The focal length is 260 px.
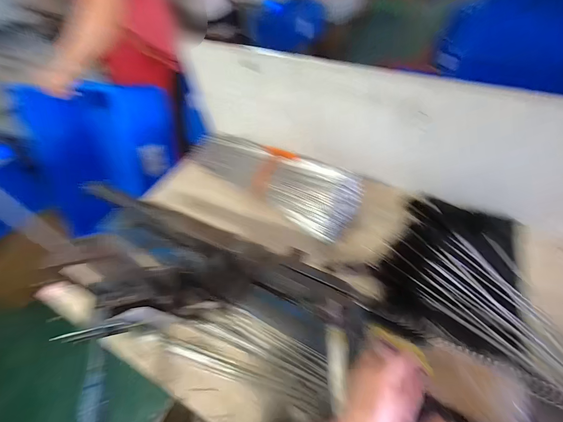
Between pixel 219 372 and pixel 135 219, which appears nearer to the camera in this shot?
pixel 219 372

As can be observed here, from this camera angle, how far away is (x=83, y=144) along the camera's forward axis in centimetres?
98.4

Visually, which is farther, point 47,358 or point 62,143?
point 47,358

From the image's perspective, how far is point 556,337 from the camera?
427 millimetres

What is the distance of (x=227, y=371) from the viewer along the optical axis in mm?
439

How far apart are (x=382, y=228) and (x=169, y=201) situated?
0.568m

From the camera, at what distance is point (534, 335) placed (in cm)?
42.6

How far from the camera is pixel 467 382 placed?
36.3 centimetres

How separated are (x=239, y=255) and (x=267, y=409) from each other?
0.244m

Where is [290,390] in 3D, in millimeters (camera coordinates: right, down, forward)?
(14, 283, 404)

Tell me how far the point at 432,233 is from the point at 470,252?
0.271 feet

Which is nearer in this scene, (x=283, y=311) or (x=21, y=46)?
(x=283, y=311)

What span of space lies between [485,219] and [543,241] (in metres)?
0.140

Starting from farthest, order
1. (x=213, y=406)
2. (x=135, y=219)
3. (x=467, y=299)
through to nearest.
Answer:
1. (x=135, y=219)
2. (x=467, y=299)
3. (x=213, y=406)

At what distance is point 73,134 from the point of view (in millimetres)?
969

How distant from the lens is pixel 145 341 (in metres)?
0.458

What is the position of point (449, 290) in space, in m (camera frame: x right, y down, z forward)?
(0.306, 0.144, 0.466)

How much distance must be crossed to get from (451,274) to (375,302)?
0.152 m

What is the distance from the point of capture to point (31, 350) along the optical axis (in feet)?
4.773

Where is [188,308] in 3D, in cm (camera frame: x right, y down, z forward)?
(-14.9, 15.6, 41.1)

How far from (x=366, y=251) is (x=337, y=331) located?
256 mm

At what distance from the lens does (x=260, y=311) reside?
17.94 inches

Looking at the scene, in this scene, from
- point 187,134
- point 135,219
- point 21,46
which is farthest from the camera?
point 21,46
